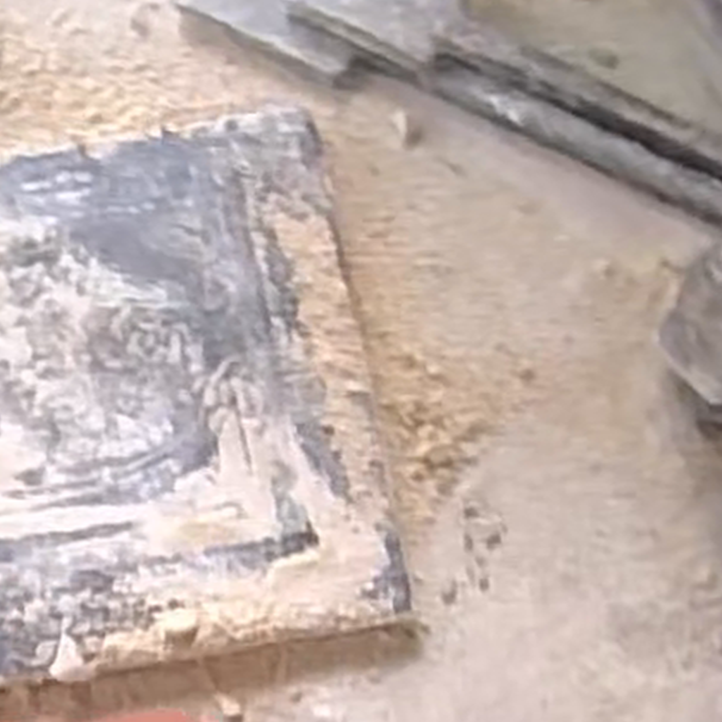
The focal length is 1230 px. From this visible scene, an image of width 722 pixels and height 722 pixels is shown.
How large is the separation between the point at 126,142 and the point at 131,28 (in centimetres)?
7.7

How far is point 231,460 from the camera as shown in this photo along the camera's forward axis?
53.4 centimetres

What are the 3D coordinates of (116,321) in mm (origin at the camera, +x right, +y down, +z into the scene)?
(-112, -18, 560)

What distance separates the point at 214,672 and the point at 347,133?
273 mm

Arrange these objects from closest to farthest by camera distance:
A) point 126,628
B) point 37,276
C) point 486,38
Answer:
point 126,628 → point 37,276 → point 486,38

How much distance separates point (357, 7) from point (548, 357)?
203 millimetres

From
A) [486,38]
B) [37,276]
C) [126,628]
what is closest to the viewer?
[126,628]

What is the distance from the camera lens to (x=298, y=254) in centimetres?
57.3

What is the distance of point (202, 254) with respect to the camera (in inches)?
22.61

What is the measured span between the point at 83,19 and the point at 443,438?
291mm

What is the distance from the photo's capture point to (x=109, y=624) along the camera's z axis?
50.6 cm

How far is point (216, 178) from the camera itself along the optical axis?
23.14 inches

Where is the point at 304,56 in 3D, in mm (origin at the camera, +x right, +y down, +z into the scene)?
(-29, -153, 632)

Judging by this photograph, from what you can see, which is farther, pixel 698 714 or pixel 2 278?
pixel 2 278

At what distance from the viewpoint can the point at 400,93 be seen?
2.064ft

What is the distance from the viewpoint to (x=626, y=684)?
1.674ft

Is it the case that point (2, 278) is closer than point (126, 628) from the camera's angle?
No

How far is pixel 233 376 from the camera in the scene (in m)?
0.549

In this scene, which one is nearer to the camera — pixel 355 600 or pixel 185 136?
pixel 355 600

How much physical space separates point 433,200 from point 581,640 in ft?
0.738

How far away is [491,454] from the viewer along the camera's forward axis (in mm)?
552

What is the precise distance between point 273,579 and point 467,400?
123 millimetres

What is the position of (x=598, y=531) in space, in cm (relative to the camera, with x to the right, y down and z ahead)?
(10.5, 7.6, 54.1)
